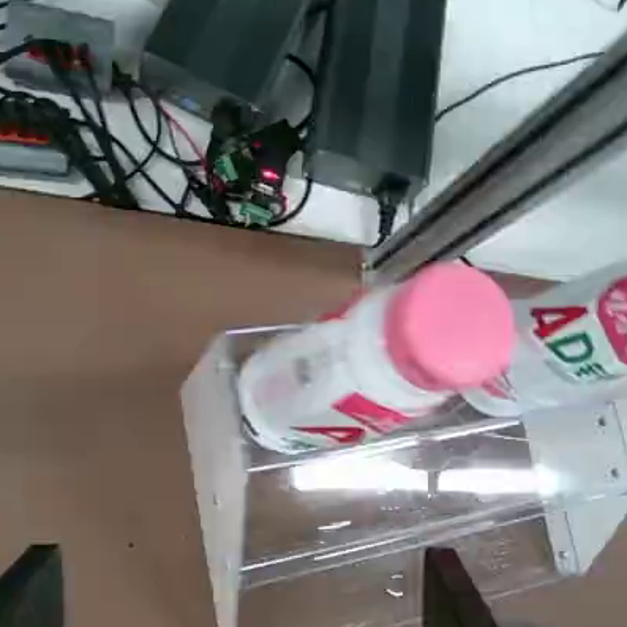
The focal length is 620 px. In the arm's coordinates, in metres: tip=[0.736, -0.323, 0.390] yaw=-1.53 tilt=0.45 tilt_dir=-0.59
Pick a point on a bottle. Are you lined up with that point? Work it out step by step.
Bottle: pixel (386, 357)
Going straight down, the gripper lands at: (153, 517)
Error right in the image ≈ 0.063 m
Error up in the image ≈ 0.066 m
Image right, in the arm's axes = (cos(yaw), sin(yaw)) = (cos(-1.53), sin(-1.53)) = (0.041, -0.999)
Image up, in the arm's axes = (-sin(yaw), cos(yaw)) = (0.999, 0.041)
Move = error right · image right + error up · image up = 0.063 · (0.041, -0.999) + 0.066 · (0.999, 0.041) = (0.069, -0.060) m
Target = tip + move = (0.736, -0.323) + (0.069, -0.060) = (0.805, -0.383) m
Distance to move = √(0.069² + (-0.060)²) = 0.091 m
Lined up (within 0.02 m)? 0.091 ≥ 0.02, so no
